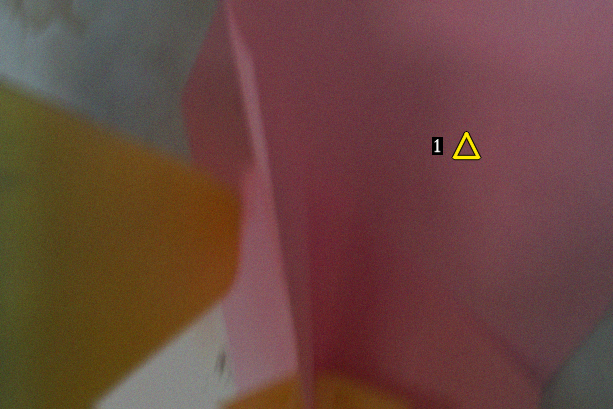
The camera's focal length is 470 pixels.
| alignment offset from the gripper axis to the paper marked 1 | right 24 millimeters / up 51 millimeters |
